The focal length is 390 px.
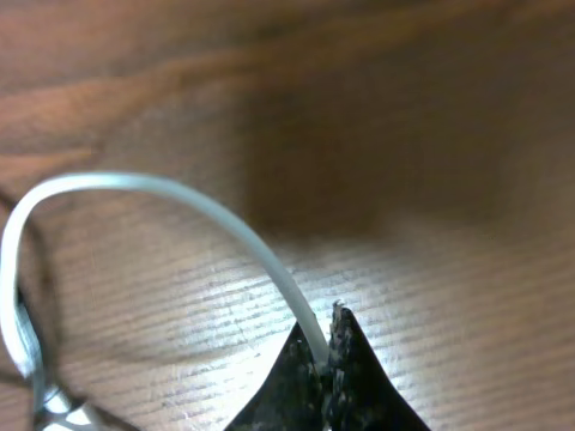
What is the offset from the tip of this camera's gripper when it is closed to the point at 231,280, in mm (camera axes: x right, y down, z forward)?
(-26, -12, 40)

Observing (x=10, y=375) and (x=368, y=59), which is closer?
(x=368, y=59)

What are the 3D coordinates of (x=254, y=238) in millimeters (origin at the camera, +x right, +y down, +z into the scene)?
(-11, 8, 132)

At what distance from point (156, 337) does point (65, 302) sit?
34mm

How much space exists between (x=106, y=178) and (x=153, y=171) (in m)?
0.02

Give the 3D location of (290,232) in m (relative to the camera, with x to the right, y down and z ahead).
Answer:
(0.001, 0.006, 0.130)

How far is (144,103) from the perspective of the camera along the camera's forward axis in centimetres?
12.9

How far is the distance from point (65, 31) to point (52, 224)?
63mm

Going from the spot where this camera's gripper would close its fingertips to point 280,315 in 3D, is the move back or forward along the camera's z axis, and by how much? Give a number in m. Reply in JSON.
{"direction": "forward", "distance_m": 0.041}

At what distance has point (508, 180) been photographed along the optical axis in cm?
12.1

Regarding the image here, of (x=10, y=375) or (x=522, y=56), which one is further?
(x=10, y=375)

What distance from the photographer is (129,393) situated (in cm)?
14.5

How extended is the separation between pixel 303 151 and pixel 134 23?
66mm

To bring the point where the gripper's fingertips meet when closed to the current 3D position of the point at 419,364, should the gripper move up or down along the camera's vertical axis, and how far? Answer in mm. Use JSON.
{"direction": "down", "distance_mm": 18}

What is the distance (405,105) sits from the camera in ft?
0.40

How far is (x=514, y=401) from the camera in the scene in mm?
132

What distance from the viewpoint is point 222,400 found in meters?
0.14

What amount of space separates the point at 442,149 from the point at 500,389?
88mm

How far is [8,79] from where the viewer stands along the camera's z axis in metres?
0.13

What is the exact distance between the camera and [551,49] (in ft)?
0.38

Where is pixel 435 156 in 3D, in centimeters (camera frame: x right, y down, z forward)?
(4.8, -1.9, 12.2)

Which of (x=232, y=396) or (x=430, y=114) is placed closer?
(x=430, y=114)

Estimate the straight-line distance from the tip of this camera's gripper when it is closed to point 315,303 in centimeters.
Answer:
3.9

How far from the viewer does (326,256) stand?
0.13 m

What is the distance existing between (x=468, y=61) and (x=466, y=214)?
4.9cm
